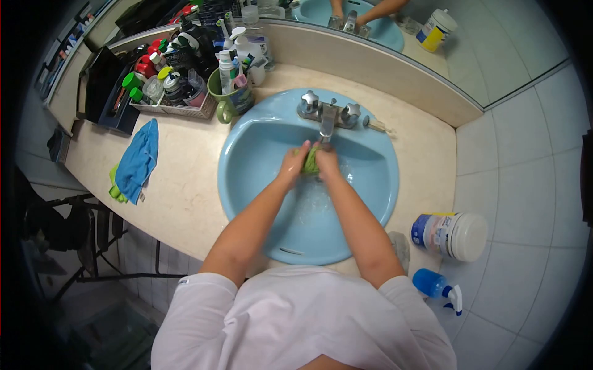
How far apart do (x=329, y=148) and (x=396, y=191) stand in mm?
212

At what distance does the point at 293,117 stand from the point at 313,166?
13.3 cm

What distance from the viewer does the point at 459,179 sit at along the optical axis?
1.654 feet

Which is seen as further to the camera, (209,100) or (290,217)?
(290,217)

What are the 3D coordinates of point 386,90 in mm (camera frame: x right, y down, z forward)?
(244, -268, 498)

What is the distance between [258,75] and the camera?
0.454 metres

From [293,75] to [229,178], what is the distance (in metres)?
0.342

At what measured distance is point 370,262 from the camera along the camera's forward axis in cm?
31.0

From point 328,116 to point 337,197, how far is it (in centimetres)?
18.0

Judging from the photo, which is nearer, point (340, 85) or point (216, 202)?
point (216, 202)

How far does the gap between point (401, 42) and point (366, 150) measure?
53.1 centimetres

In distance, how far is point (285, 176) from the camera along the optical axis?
16.46 inches

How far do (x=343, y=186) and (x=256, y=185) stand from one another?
0.242 m

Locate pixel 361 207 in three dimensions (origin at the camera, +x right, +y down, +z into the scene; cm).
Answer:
(11.3, 6.1, 37.5)

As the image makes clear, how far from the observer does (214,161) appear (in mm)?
453

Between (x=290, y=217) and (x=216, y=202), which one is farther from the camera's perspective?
(x=290, y=217)

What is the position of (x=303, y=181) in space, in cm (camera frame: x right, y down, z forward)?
(-0.7, 1.0, 56.4)

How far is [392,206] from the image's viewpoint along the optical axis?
17.95 inches

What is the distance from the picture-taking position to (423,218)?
420 millimetres

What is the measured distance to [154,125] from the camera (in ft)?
1.442

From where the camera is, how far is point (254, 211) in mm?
340
